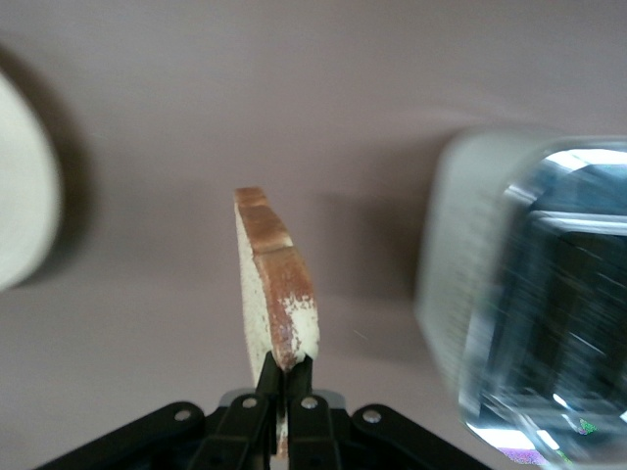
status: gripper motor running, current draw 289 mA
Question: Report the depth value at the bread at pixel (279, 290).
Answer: About 14.5 cm.

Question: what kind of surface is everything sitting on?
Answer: it's a plain, smooth surface in a pale greyish-beige colour.

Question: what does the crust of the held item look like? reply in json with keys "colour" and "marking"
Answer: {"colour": "brown", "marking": "pale patch where the brown is missing"}

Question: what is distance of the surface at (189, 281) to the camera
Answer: About 46.1 cm.

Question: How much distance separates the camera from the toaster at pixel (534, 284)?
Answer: About 26.0 cm.

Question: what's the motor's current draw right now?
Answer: the gripper motor is drawing 289 mA.

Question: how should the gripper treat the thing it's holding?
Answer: keep the grip light so the soft bread doesn't get squashed or torn.

